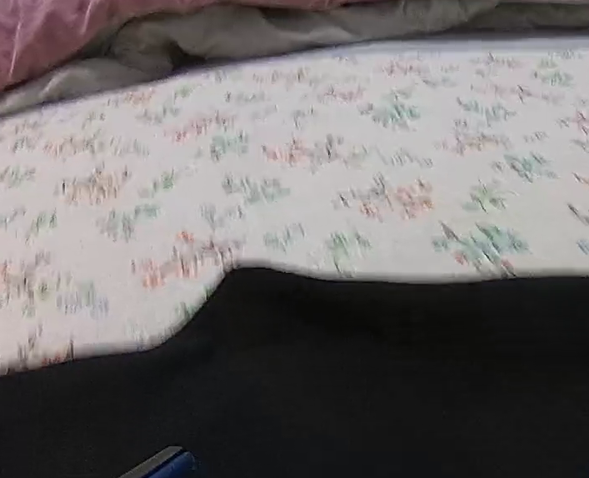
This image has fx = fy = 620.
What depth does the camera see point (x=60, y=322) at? Point (x=60, y=322) sits 0.288 meters from the camera.
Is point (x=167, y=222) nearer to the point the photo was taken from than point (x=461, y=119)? yes
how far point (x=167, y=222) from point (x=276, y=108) In the real scene, point (x=167, y=222) and point (x=276, y=108) are separated by 0.181 meters, point to point.
